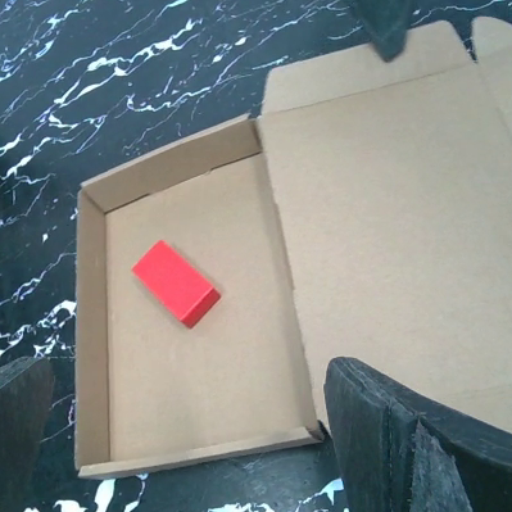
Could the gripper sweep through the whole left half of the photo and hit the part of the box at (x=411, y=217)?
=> No.
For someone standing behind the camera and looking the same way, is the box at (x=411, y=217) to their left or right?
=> Right.
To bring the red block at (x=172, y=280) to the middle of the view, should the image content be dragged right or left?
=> Right.
